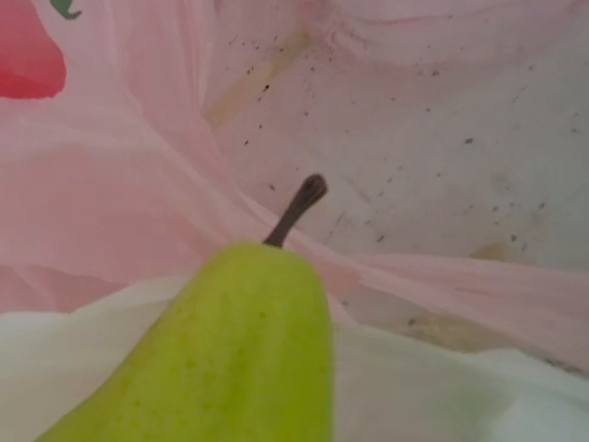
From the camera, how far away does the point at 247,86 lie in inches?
9.15

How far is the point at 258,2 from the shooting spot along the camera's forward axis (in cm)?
23.5

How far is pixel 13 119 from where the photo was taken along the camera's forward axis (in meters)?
0.14

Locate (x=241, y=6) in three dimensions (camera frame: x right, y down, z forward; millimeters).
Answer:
(-24, -82, 239)

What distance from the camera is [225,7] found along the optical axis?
242 millimetres

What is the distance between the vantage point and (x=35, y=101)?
0.15 metres

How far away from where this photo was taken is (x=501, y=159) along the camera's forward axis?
191mm

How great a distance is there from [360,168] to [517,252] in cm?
5.3

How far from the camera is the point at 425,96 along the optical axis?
20.3 cm

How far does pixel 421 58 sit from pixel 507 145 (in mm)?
38

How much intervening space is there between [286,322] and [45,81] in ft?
0.34

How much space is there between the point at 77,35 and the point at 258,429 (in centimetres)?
12.3

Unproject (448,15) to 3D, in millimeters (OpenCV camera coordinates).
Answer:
(45, -60, 204)

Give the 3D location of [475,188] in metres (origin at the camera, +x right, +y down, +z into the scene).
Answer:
(0.051, -0.009, 0.193)

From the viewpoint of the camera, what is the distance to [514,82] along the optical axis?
0.19m

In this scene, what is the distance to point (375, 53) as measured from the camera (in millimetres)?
212
